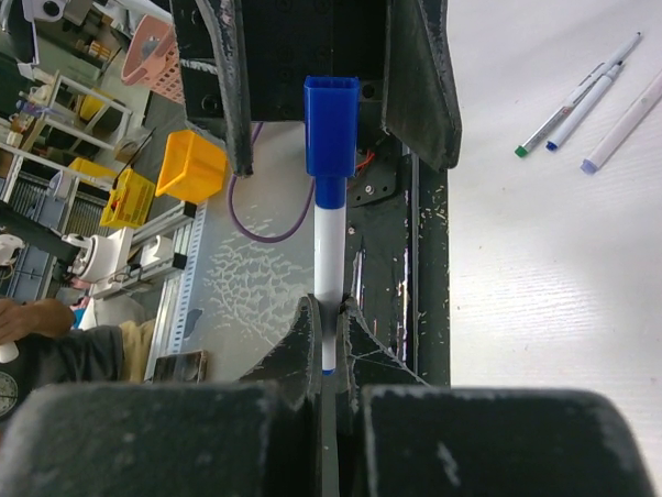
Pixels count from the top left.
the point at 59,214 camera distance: 131 in.
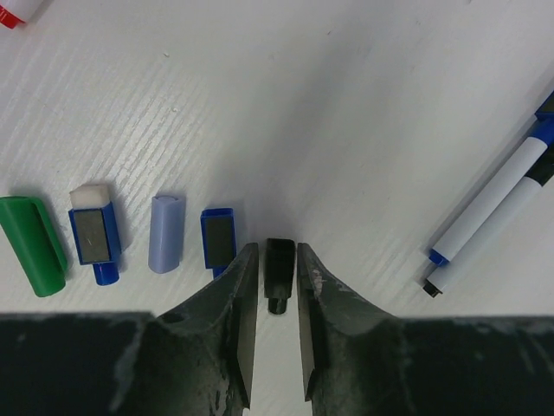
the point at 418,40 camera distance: 5 in.
